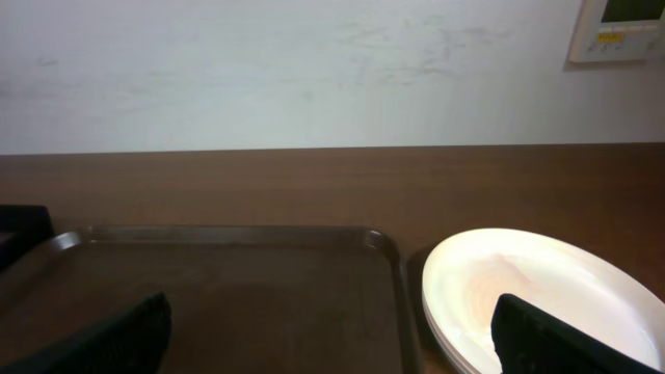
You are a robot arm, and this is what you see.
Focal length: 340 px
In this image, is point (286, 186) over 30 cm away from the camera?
Yes.

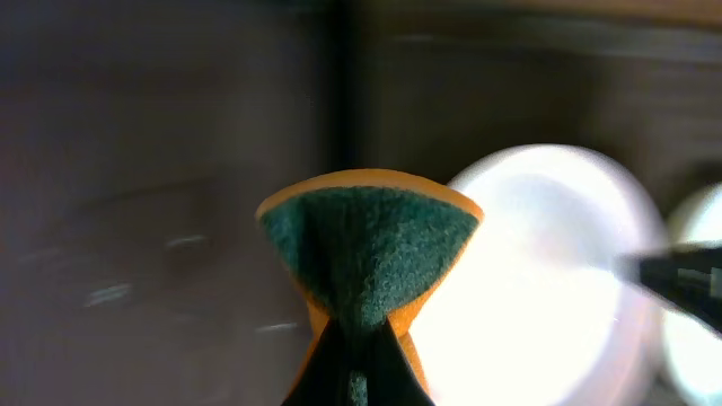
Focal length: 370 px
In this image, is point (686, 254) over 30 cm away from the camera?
No.

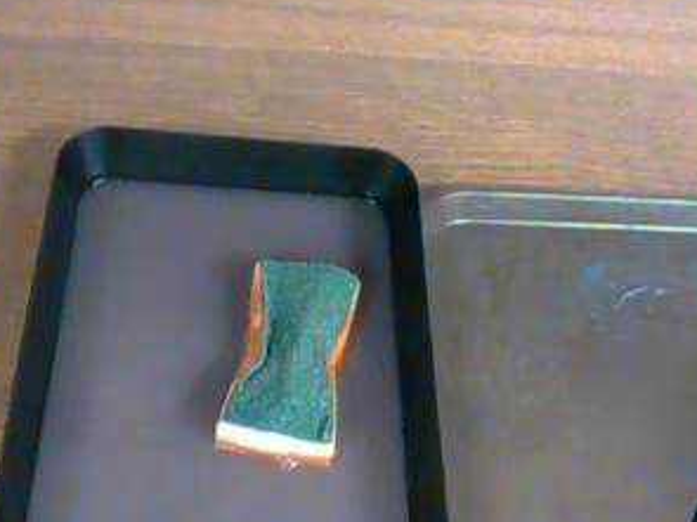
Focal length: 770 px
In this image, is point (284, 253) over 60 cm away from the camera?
No.

